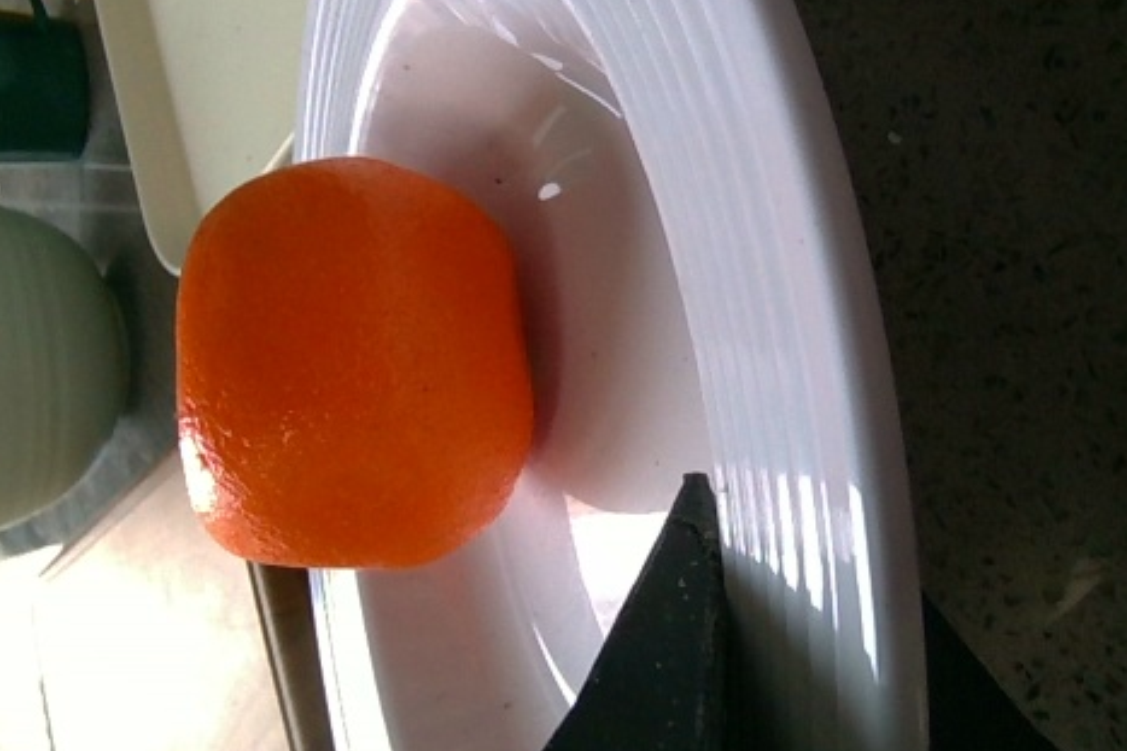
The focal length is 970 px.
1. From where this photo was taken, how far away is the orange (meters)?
Seen from the camera, the orange lies at a depth of 0.141 metres.
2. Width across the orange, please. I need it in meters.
The width across the orange works out to 0.053 metres.
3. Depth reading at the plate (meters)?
The plate has a depth from the camera of 0.076 metres.
